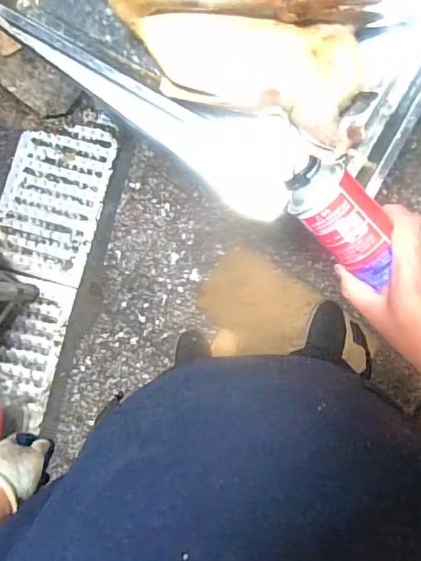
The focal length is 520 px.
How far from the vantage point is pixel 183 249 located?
1481 mm

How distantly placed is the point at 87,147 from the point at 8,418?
766 millimetres

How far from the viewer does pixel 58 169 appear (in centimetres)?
150.6

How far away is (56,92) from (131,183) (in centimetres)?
35.1

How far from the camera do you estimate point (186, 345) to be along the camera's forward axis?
4.823 feet

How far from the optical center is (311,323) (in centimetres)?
147.3

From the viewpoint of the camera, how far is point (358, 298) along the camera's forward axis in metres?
0.511

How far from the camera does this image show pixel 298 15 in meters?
0.598

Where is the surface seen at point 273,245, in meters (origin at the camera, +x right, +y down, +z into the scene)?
(0.181, -0.106, 1.496)

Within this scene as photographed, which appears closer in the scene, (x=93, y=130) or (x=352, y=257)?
(x=352, y=257)

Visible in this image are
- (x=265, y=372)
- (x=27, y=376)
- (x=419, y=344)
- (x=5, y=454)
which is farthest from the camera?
(x=27, y=376)

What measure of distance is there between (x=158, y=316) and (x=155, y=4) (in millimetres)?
962

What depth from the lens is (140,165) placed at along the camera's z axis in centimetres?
147.6

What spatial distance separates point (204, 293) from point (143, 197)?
0.320m

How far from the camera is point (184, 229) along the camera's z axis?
148.0 cm

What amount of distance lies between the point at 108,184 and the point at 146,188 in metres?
0.114

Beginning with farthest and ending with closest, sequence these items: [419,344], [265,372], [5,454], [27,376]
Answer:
[27,376], [5,454], [419,344], [265,372]

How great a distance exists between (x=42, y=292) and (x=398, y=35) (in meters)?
1.140

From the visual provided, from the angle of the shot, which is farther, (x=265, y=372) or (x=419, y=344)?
(x=419, y=344)

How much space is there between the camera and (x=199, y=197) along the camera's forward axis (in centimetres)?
147.1

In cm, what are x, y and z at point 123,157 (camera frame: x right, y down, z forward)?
(-24.9, -35.9, 148.5)

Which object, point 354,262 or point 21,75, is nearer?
point 354,262

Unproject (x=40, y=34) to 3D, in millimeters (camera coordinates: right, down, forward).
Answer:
(-228, -332, 685)
